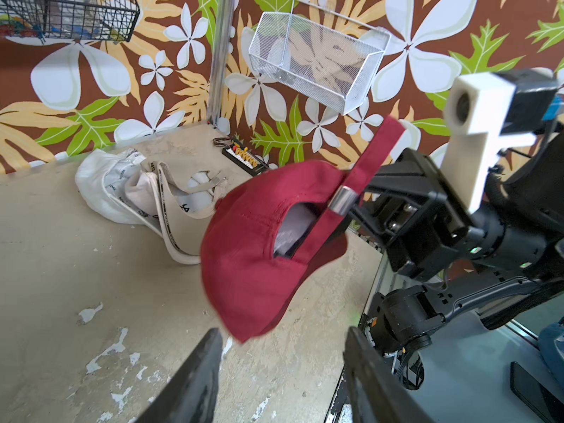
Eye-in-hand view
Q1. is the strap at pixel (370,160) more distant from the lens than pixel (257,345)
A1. no

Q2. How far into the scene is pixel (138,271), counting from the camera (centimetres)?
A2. Somewhere near 43.2 cm.

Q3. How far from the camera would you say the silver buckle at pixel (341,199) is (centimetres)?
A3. It's about 18.0 cm away.

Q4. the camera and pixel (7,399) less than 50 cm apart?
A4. yes

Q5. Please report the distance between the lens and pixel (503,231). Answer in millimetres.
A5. The depth is 202 mm.

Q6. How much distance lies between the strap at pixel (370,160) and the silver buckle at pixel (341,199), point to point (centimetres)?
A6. It's about 3.5 cm.

